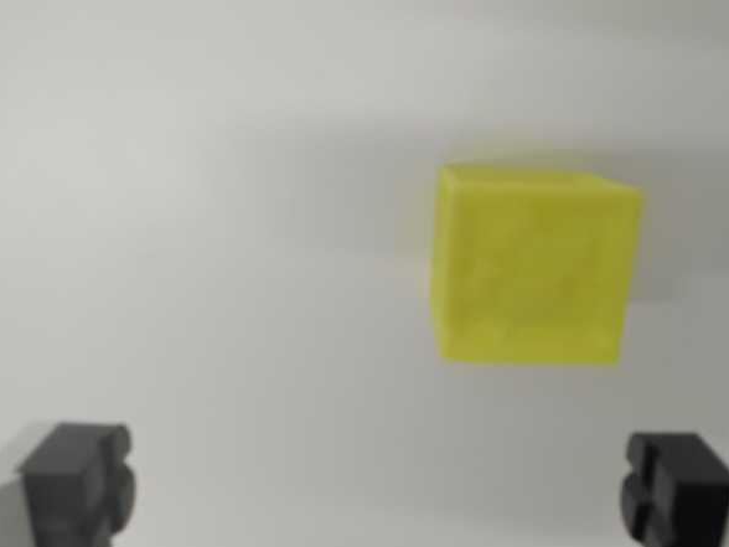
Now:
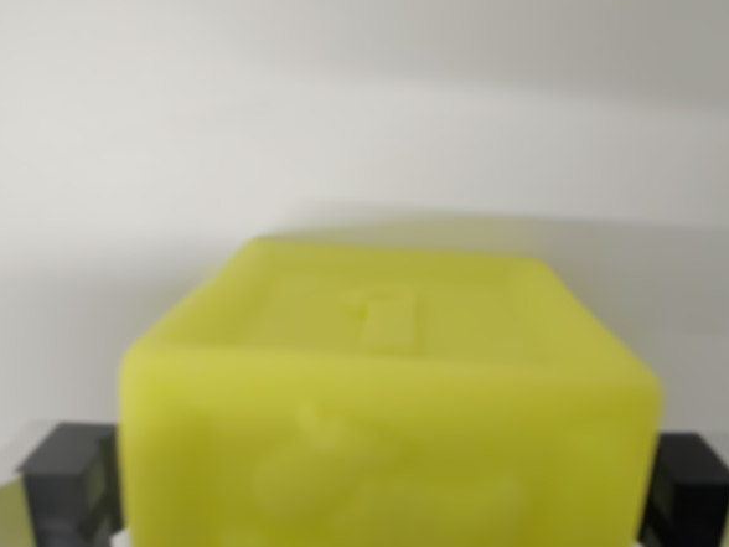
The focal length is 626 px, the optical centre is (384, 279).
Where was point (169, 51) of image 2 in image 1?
[409, 70]
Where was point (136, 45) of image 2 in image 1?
[394, 68]
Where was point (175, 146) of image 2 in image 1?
[407, 116]
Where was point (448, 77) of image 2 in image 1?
[541, 79]
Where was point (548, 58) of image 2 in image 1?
[588, 70]
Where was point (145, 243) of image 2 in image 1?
[388, 166]
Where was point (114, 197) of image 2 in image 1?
[375, 142]
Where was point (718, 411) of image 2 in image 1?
[676, 249]
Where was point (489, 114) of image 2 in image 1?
[560, 97]
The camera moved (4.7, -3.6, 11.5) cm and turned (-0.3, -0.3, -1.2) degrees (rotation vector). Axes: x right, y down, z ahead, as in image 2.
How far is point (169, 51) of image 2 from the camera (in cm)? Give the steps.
Match in image 1: (409, 70)
Lens distortion: small
Without the rotation = (409, 70) rotated by (0.3, 0.3, 1.2) degrees = (417, 67)
Parallax in x = 417 − 169 = 248 px
Pixels from centre = 417 − 384 = 33 px
Depth = (focal length × move right − pixels from centre × move ahead) ÷ parallax = (626 × 4.7 − 33 × 11.5) ÷ 248 = (2942.2 − 379.5) ÷ 248 = 2562.7 ÷ 248 = 10.3 cm
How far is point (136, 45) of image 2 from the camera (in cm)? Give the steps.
Match in image 1: (394, 68)
Lens distortion: small
Without the rotation = (394, 68) rotated by (0.3, 0.3, 1.2) degrees = (402, 65)
Parallax in x = 402 − 136 = 266 px
Pixels from centre = 402 − 384 = 18 px
Depth = (focal length × move right − pixels from centre × move ahead) ÷ parallax = (626 × 4.7 − 18 × 11.5) ÷ 266 = (2942.2 − 207) ÷ 266 = 2735.2 ÷ 266 = 10.3 cm
